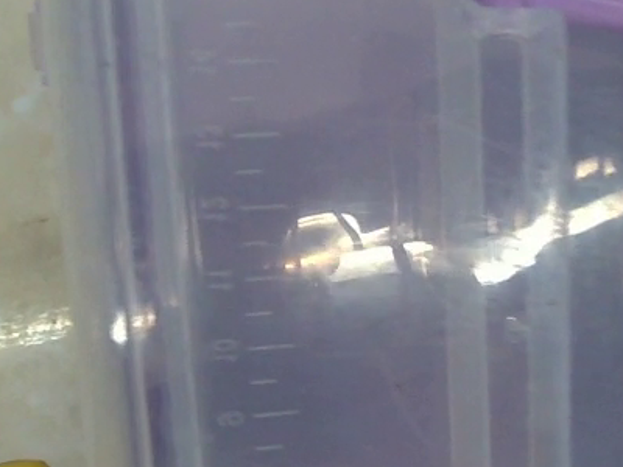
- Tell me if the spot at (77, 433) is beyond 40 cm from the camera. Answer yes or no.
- no
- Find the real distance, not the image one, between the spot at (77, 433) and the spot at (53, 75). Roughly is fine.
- 12 cm
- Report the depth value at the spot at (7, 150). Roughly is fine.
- 20 cm
